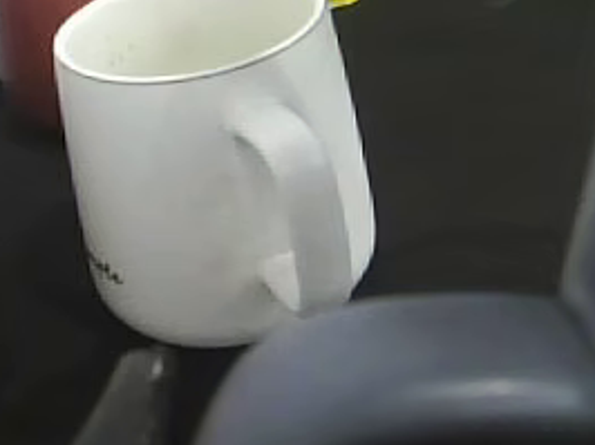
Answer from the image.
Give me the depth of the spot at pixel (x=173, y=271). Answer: ~30.4 cm
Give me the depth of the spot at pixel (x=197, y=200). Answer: ~29.3 cm
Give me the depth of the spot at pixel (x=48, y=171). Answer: ~42.2 cm
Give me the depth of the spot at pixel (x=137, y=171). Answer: ~29.4 cm
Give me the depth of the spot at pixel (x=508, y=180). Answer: ~36.9 cm
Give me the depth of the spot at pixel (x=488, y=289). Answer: ~32.3 cm
